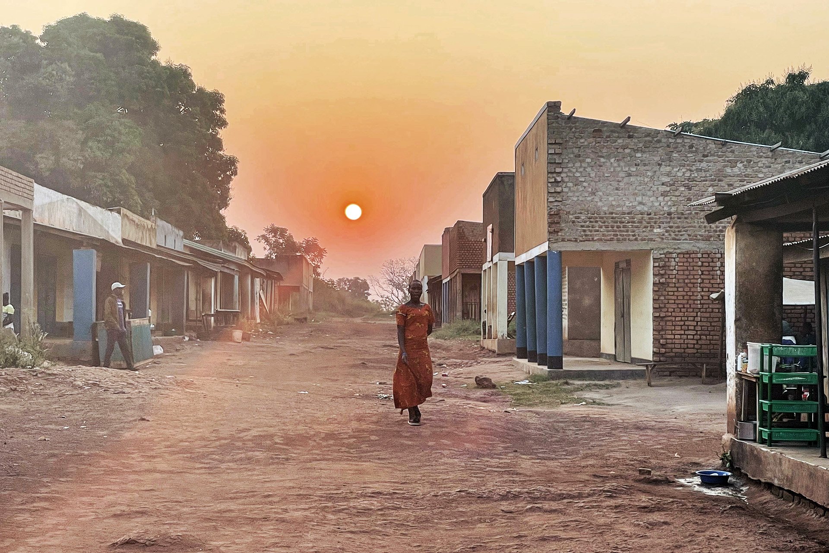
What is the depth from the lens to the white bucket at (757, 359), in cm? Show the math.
Opposite edges: (747, 358), (779, 358)
Real size across the view ~ 28.6 cm
Size in the image = 779 - 747 = 32 px
Focal length ~ 810 px
Depth = focal length * real size / size in the image = 810 * 28.6 / 32 = 723.9 cm
